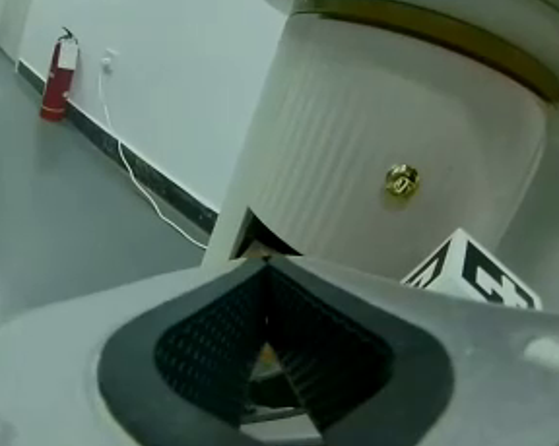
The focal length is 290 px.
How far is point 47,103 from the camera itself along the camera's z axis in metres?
1.234

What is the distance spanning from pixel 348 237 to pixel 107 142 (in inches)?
53.00

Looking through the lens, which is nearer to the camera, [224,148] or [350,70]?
[350,70]

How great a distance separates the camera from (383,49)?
21.1cm

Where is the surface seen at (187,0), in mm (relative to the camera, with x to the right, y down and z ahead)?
(-363, -817, 853)

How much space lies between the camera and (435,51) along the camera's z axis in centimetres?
19.6

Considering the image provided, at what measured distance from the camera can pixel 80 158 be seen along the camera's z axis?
1.159m

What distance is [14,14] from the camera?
155.8cm

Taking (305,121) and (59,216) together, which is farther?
(59,216)

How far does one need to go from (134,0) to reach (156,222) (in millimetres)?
987

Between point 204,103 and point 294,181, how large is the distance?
812mm

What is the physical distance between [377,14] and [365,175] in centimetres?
14.6

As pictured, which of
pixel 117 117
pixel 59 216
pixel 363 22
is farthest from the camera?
pixel 117 117

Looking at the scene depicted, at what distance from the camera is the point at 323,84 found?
0.814ft

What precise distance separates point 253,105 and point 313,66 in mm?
675

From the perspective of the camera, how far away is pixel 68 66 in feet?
3.747

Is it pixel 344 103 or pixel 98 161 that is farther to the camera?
pixel 98 161

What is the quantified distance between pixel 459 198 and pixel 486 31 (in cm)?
14.5

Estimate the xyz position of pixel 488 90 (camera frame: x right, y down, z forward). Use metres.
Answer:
(0.179, -0.098, 0.198)

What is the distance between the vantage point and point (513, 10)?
0.135 metres

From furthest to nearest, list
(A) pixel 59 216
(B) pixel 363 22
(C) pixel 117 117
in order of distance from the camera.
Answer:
1. (C) pixel 117 117
2. (A) pixel 59 216
3. (B) pixel 363 22

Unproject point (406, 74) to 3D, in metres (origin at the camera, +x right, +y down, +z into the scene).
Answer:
(0.109, -0.118, 0.210)

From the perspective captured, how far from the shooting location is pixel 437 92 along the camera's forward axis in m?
0.207
